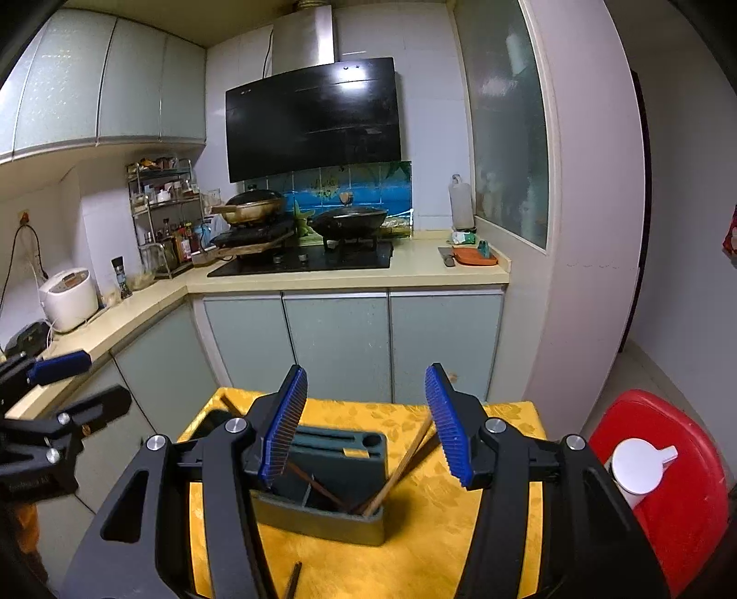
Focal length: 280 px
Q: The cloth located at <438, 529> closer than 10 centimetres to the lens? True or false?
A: false
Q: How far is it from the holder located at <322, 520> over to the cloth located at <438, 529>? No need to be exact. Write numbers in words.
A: sixteen centimetres
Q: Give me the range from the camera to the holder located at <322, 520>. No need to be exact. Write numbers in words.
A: twenty-three centimetres
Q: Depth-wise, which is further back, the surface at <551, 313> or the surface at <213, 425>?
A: the surface at <551, 313>
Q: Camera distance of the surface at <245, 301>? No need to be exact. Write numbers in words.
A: ninety-eight centimetres
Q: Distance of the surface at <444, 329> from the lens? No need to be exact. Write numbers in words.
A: ninety-three centimetres
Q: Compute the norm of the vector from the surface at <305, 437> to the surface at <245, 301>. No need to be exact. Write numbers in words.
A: eighty-three centimetres
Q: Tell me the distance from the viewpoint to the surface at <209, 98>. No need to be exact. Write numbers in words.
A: one hundred fourteen centimetres
